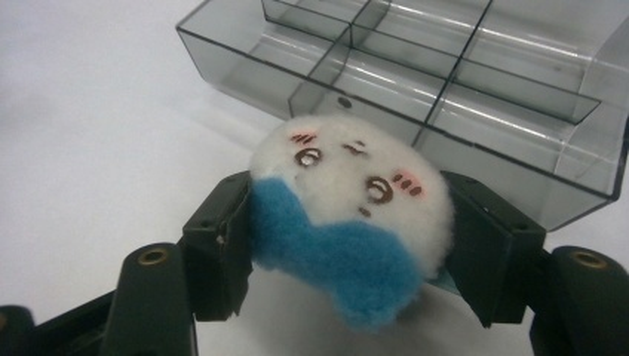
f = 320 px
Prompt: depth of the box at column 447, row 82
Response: Along the camera's viewing axis, the box at column 447, row 82 is 160 mm out.

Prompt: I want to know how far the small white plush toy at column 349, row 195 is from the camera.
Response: The small white plush toy at column 349, row 195 appears at a camera distance of 68 mm.

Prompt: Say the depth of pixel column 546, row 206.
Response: The range from the camera to pixel column 546, row 206 is 113 mm.

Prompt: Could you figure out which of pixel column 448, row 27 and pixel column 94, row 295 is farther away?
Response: Between pixel column 94, row 295 and pixel column 448, row 27, the one that lies farther from the camera is pixel column 448, row 27.

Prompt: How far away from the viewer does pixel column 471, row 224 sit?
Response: From the viewpoint of this photo, pixel column 471, row 224 is 77 mm away.

